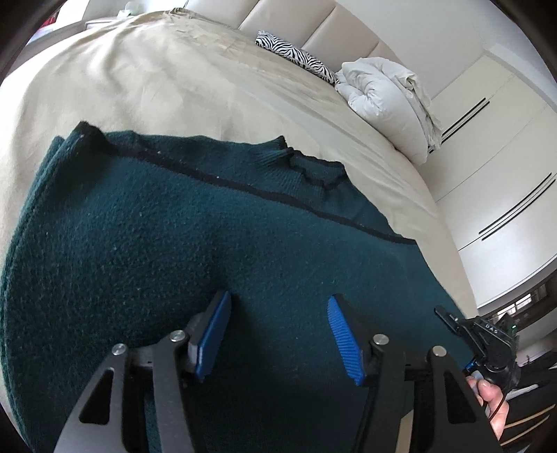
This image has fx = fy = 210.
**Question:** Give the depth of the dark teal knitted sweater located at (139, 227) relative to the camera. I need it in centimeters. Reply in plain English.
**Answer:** The dark teal knitted sweater located at (139, 227) lies at roughly 9.3 cm from the camera.

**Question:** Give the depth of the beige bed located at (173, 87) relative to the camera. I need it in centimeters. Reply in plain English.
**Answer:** The beige bed located at (173, 87) lies at roughly 19.3 cm from the camera.

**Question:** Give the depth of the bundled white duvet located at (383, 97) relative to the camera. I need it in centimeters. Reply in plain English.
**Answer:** The bundled white duvet located at (383, 97) lies at roughly 72.2 cm from the camera.

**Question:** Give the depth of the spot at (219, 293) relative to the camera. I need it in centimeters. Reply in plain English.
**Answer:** The spot at (219, 293) lies at roughly 10.4 cm from the camera.

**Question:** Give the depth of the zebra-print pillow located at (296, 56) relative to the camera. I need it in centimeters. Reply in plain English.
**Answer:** The zebra-print pillow located at (296, 56) lies at roughly 87.9 cm from the camera.

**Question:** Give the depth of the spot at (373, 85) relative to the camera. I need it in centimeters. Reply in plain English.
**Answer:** The spot at (373, 85) lies at roughly 74.1 cm from the camera.

